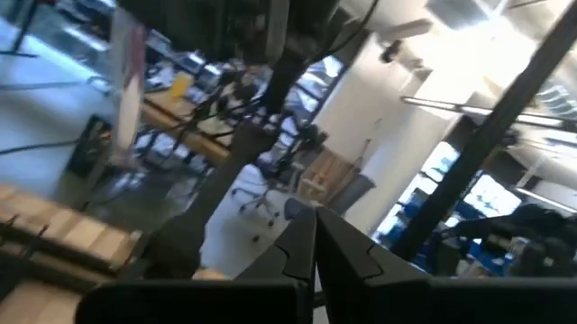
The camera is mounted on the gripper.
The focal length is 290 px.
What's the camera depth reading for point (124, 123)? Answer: 0.25 metres
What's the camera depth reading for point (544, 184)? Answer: 4.25 metres
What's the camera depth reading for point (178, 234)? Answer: 0.47 metres
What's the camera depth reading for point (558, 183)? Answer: 4.10 metres
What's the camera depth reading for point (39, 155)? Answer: 2.12 metres
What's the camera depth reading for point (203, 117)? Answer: 1.79 metres
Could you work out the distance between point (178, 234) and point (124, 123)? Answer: 0.27 metres
